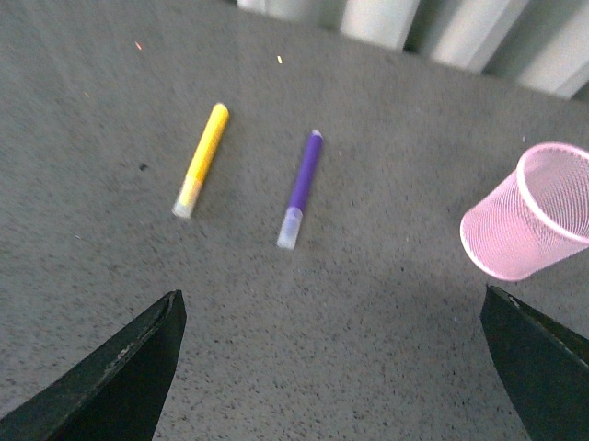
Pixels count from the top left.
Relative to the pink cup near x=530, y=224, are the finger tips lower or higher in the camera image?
In the camera image, the finger tips appear lower than the pink cup near x=530, y=224.

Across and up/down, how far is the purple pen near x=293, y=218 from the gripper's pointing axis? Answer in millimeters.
To center the purple pen near x=293, y=218 on the tool axis, the gripper moves 10mm left and 92mm down.

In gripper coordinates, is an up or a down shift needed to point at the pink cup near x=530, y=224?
In the gripper's frame, pointing straight at the pink cup near x=530, y=224 requires the gripper to move down.

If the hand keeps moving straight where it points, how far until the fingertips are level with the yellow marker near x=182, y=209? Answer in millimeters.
The gripper's remaining advance to be level with the yellow marker near x=182, y=209 is 216mm.

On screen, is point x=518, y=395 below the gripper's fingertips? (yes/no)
Yes.

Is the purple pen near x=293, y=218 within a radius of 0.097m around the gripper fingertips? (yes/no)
No

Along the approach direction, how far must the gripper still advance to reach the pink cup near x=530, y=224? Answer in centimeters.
Counting only the direction the gripper points, the pink cup near x=530, y=224 is ahead of the jaw tips by 15.5cm.

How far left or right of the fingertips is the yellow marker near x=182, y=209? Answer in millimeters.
Taken left-right from the claw, the yellow marker near x=182, y=209 is located 109mm left.

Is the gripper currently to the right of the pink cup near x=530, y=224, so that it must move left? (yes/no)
No

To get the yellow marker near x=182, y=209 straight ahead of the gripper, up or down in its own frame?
To aim directly at the yellow marker near x=182, y=209, the end effector must shift, in its own frame, down.

